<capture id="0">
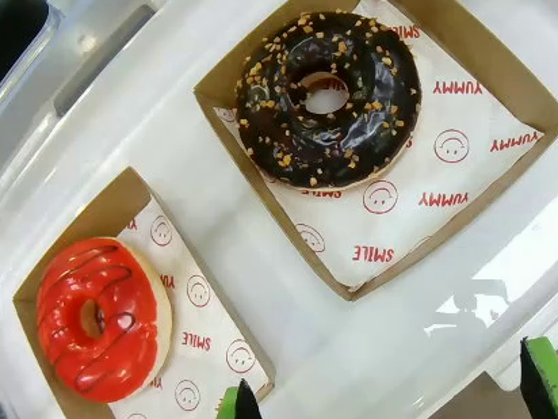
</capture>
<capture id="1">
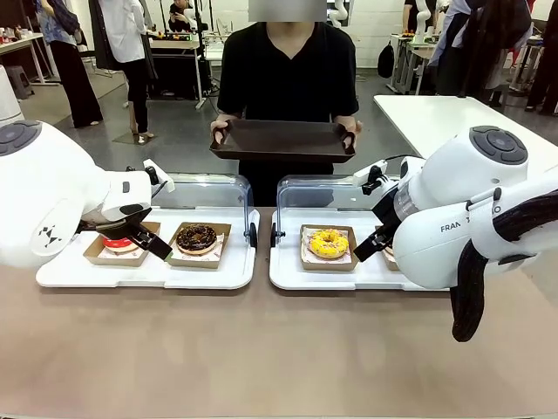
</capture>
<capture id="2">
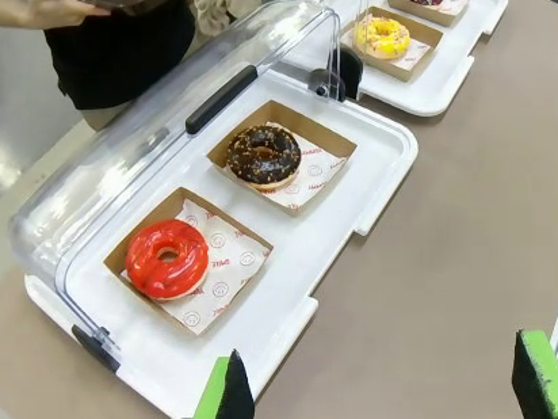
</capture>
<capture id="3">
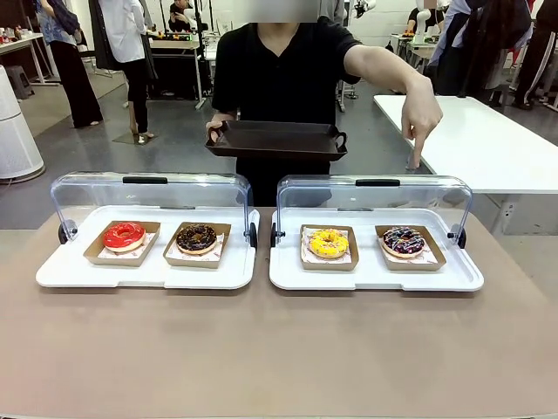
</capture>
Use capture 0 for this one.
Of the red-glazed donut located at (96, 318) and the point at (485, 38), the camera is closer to the point at (485, 38).
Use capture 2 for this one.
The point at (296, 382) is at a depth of 47 cm.
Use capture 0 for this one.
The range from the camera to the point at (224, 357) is 25 cm.
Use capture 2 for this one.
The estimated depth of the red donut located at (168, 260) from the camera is 52 cm.
